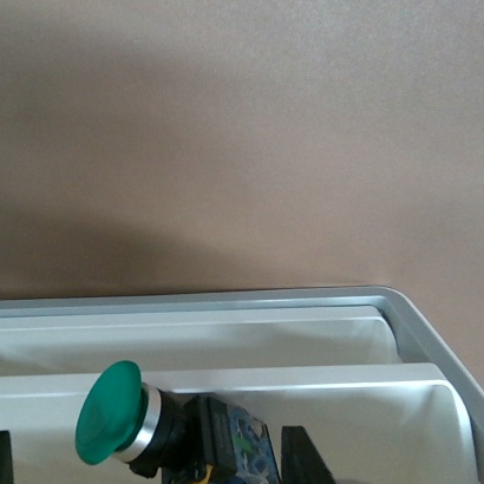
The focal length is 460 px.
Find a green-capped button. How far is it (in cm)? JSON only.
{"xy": [108, 422], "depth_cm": 15.5}
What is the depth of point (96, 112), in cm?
22.0
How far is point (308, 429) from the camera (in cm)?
19.4
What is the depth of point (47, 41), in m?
0.205
